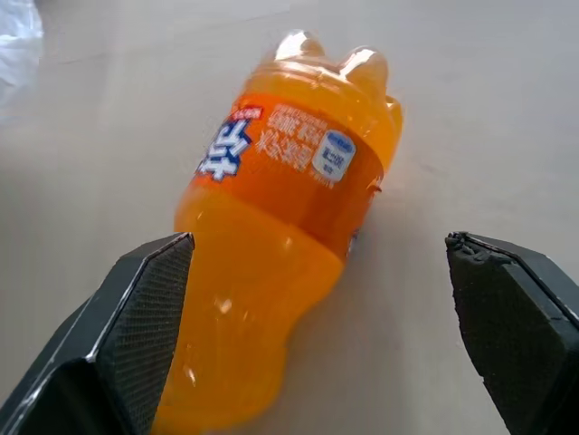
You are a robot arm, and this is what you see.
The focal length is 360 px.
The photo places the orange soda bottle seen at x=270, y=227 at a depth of 4.4 inches.
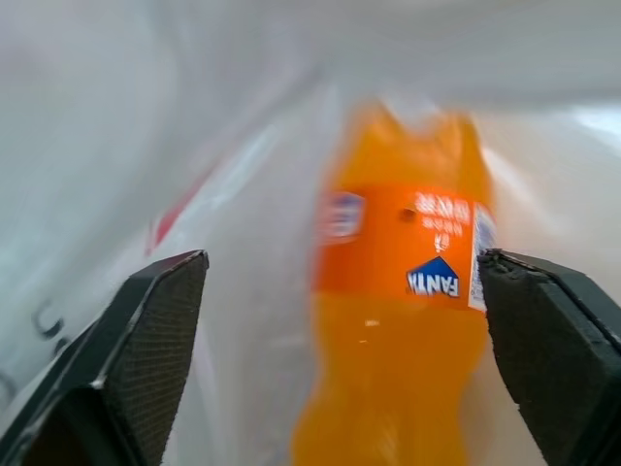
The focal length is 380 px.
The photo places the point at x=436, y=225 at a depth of 4.4 inches.
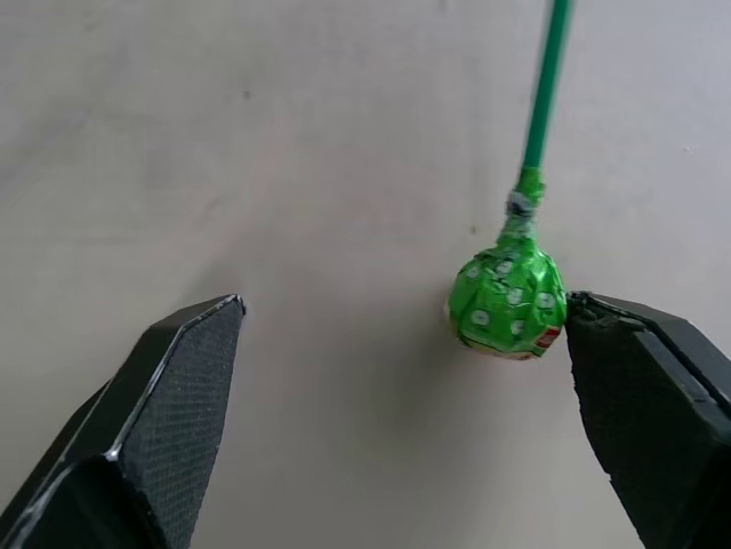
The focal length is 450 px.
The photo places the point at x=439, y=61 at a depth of 4.6 inches.
